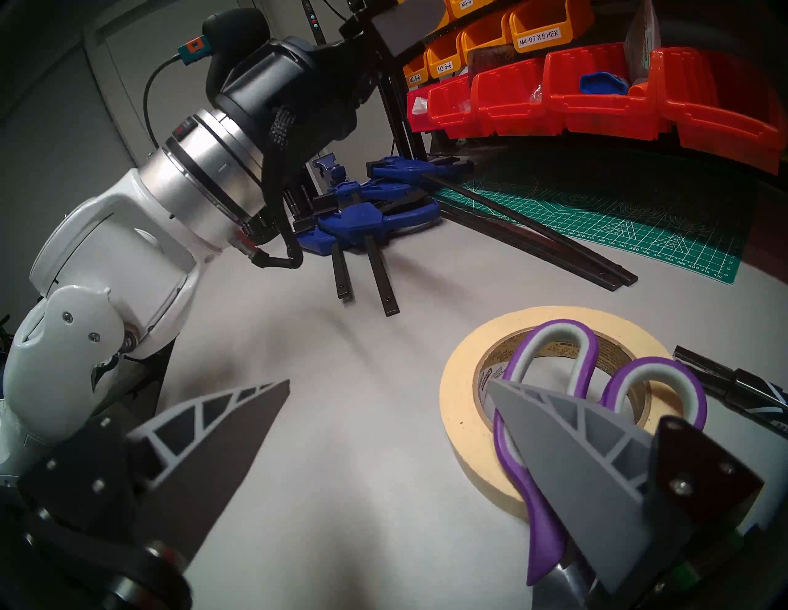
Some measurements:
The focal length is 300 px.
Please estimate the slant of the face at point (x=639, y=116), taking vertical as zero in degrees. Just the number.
35
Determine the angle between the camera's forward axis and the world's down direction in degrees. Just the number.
56
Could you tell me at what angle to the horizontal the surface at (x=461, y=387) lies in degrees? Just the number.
2
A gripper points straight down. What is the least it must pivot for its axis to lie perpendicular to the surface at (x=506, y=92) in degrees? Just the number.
84
